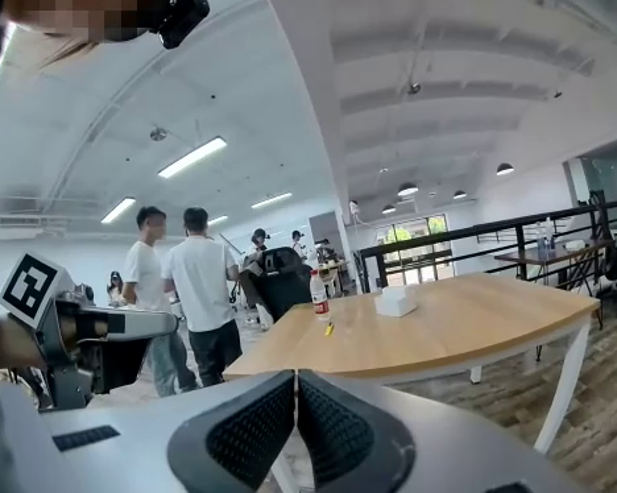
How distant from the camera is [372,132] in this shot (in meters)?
4.040

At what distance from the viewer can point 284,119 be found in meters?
3.449

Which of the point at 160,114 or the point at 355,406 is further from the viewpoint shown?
the point at 160,114

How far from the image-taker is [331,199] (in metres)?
6.006

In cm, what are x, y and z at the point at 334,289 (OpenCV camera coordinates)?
(31.0, 50.6, 233.3)

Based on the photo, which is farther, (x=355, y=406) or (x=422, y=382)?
(x=422, y=382)

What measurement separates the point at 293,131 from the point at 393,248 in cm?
338.9

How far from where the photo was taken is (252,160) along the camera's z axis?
4479 mm

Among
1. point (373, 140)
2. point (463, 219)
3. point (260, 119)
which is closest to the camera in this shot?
point (260, 119)

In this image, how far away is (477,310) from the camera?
543 mm

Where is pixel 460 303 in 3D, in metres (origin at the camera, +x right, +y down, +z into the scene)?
(0.579, 0.197, 0.638)

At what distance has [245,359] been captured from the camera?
1.860ft

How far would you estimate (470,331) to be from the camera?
0.435 m

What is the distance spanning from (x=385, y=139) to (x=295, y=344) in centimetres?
496.3

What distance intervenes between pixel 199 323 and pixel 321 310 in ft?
3.193

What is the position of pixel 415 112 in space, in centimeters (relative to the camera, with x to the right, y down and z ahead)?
(211.6, -270.2, 345.8)

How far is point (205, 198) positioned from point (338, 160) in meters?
4.557

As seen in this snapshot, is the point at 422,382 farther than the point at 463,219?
No

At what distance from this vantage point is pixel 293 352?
0.569 m

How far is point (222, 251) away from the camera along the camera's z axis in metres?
1.432

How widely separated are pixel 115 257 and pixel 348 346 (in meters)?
6.034

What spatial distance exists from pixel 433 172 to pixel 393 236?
2409 mm

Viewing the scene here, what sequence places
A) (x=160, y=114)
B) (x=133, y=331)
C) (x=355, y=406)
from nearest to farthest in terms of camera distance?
(x=355, y=406) < (x=133, y=331) < (x=160, y=114)
